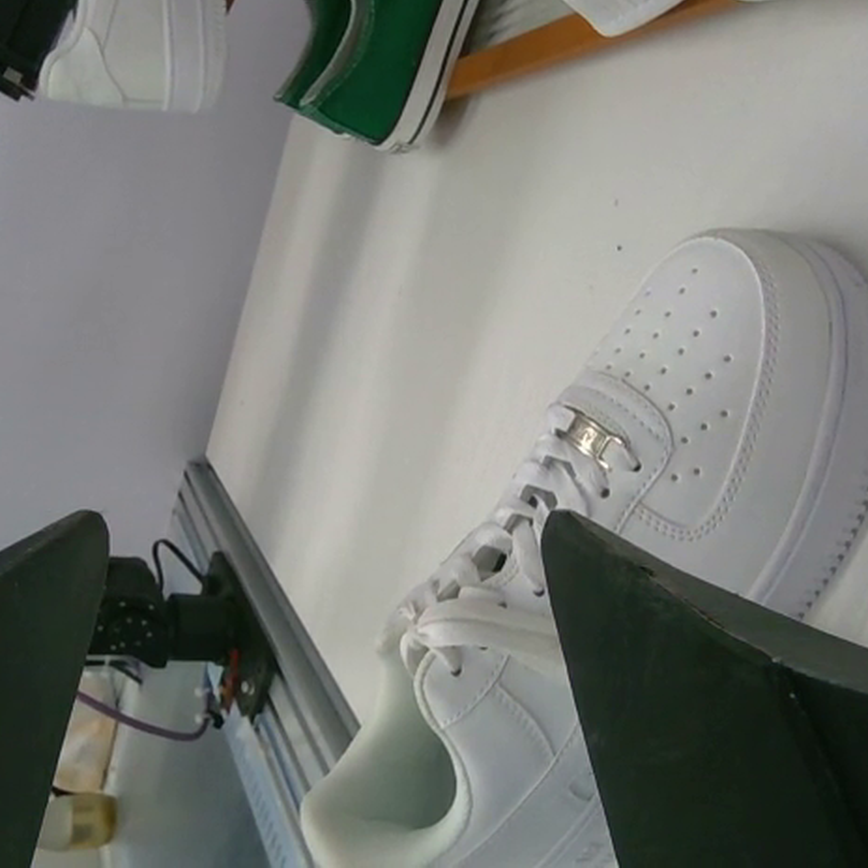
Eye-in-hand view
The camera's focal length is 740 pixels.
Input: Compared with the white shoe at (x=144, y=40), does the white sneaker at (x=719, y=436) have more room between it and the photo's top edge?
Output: yes
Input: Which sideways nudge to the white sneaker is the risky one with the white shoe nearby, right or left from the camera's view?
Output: left
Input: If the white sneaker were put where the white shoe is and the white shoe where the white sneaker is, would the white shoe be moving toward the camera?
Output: yes
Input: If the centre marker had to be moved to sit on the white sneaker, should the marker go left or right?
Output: right
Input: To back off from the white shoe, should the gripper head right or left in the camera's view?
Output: right
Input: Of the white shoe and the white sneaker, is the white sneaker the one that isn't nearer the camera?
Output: no
